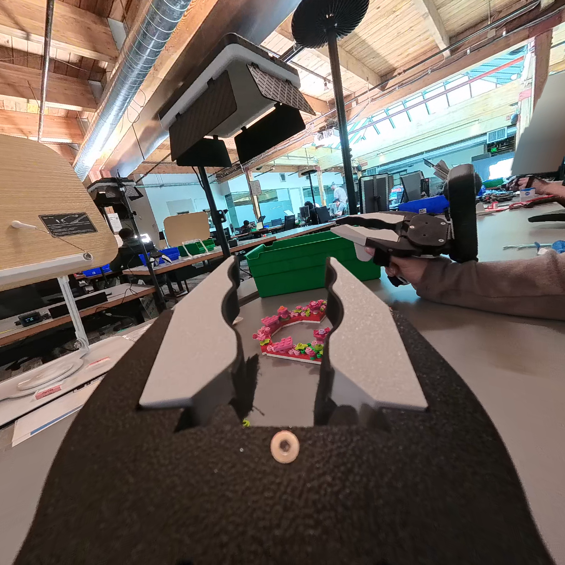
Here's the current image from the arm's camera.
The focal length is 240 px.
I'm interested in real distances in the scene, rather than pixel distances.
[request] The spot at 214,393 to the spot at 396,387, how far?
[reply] ~51 mm.
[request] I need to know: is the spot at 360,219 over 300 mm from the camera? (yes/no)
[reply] Yes.
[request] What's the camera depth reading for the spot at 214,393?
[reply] ~67 mm.
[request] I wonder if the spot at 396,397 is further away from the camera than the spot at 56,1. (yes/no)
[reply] No.
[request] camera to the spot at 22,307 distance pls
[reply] ~1978 mm.
